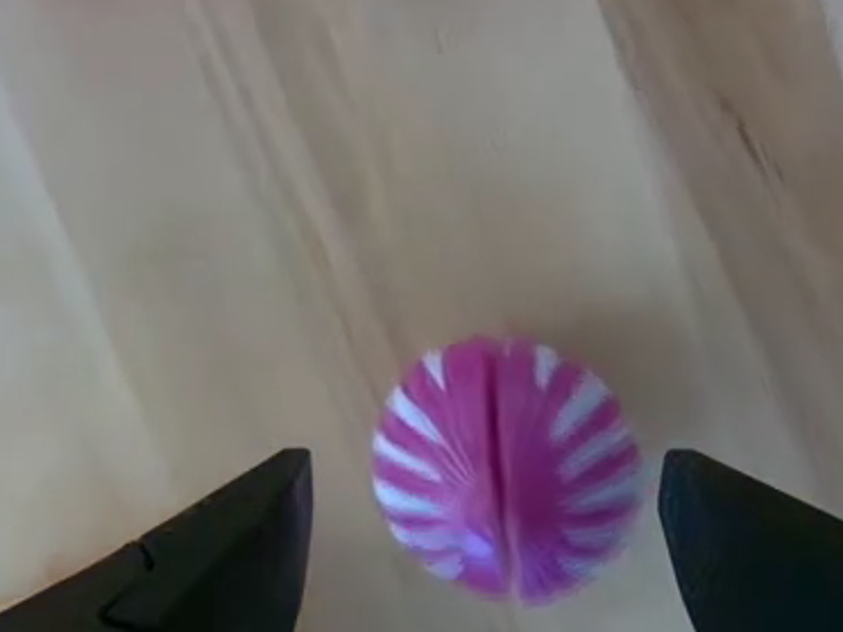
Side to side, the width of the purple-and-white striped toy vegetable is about 49 millimetres.
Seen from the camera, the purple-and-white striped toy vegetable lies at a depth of 124 millimetres.
